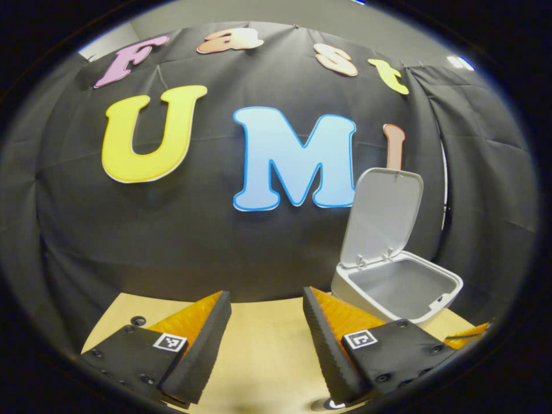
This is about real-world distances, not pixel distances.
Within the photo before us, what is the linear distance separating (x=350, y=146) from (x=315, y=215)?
0.915 feet

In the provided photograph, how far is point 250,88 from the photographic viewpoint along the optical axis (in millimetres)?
441

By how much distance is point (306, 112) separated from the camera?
1.617 ft

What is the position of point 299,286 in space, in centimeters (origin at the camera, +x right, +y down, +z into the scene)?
(8.7, 31.1, 58.4)

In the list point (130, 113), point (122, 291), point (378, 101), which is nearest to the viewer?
point (130, 113)

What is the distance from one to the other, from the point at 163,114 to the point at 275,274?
0.649 meters

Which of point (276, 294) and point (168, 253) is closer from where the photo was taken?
point (168, 253)

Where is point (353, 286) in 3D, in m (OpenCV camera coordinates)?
(0.123, 0.138, 0.244)

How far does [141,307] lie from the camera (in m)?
0.436

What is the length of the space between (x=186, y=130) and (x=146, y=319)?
0.688 metres

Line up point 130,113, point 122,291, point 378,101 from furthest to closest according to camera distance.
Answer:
point 378,101 → point 122,291 → point 130,113

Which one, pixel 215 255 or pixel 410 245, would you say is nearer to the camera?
pixel 215 255

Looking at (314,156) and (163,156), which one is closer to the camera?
(163,156)

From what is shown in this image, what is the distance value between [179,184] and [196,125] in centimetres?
18.8

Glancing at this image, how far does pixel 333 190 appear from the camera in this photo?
542 mm

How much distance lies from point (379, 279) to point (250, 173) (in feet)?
1.441

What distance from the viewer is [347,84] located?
515 mm

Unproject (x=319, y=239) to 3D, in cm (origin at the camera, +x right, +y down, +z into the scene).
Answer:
(14.1, 11.6, 56.5)

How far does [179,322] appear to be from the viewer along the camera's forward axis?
7.9 cm

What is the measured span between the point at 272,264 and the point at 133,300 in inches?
22.49

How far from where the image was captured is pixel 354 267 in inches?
12.48

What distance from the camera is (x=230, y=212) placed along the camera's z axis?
479 mm

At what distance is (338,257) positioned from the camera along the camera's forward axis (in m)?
0.599
